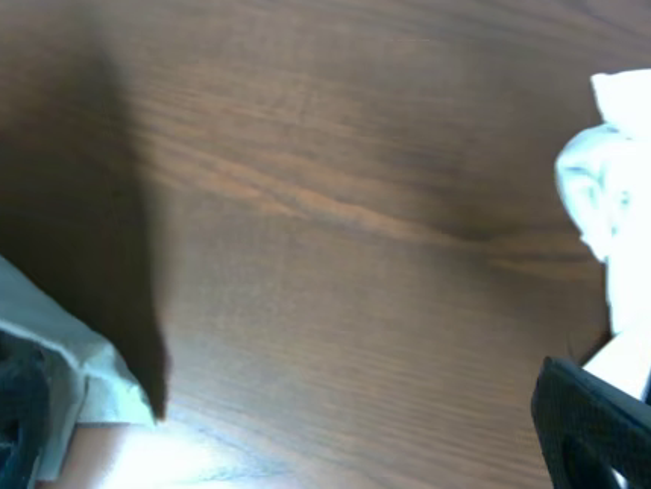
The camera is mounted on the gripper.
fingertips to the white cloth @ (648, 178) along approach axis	0.278 meters.
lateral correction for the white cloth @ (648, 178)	Right.
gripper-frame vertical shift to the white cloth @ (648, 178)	Down 0.059 meters.
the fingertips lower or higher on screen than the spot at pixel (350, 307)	Lower.
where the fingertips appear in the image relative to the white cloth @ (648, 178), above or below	Below.
